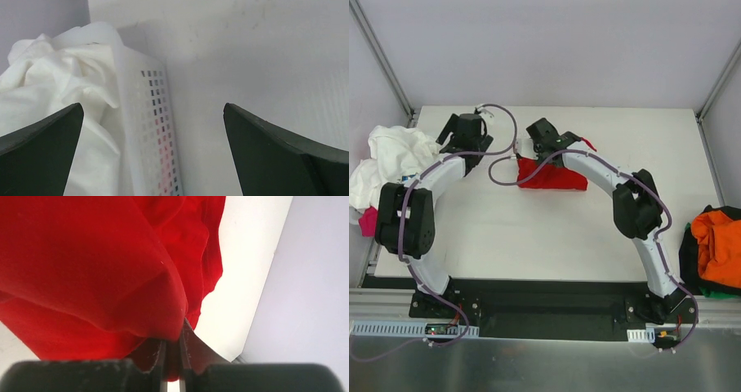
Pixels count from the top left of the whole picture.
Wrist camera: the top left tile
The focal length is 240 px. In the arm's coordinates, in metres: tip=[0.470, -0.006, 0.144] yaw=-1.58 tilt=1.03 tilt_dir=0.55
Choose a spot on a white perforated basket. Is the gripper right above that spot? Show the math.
White perforated basket: pixel (156, 133)
Where the gripper would land: (237, 90)
Offset right in the picture ~ -0.066 m
Offset up in the picture ~ -0.046 m
Picture right, in the arm's axes = (cos(yaw), sin(yaw)) = (cos(-1.58), sin(-1.58)) = (-0.009, -1.000)
Picture up, in the arm's axes = (-sin(yaw), cos(yaw)) = (1.000, -0.009)
Move = offset right * picture right + offset up * picture up = -0.066 * (-0.009, -1.000) + (-0.046) * (1.000, -0.009) = (-0.045, 0.066) m
Target = tip + move = (0.470, -0.006) + (-0.045, 0.066) = (0.425, 0.060) m
Distance to move = sqrt((-0.045)**2 + 0.066**2) = 0.080 m
Lined up (within 0.02 m)? 0.080 >= 0.02, so no
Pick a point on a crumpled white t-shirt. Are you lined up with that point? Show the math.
Crumpled white t-shirt: pixel (49, 84)
Where the gripper would land: (237, 90)
Offset right in the picture ~ -0.141 m
Offset up in the picture ~ 0.008 m
Picture right, in the arm's axes = (cos(yaw), sin(yaw)) = (cos(-1.58), sin(-1.58)) = (-0.009, -1.000)
Picture up, in the arm's axes = (-sin(yaw), cos(yaw)) = (1.000, -0.009)
Move = offset right * picture right + offset up * picture up = -0.141 * (-0.009, -1.000) + 0.008 * (1.000, -0.009) = (0.009, 0.141) m
Target = tip + move = (0.470, -0.006) + (0.009, 0.141) = (0.479, 0.135) m
Distance to move = sqrt(0.009**2 + 0.141**2) = 0.141 m
Lined up (within 0.02 m)? 0.141 >= 0.02, so no
